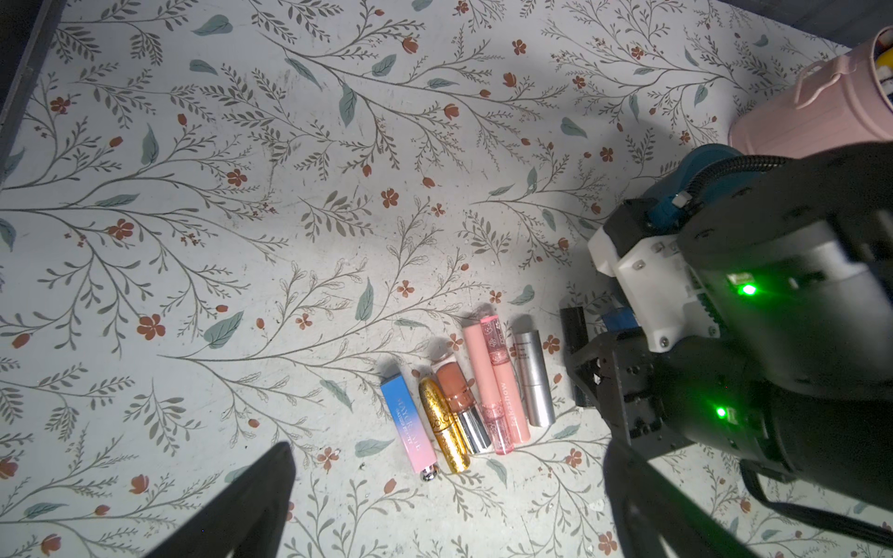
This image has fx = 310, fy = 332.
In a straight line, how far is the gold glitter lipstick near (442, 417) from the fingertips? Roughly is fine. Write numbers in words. Sixteen centimetres
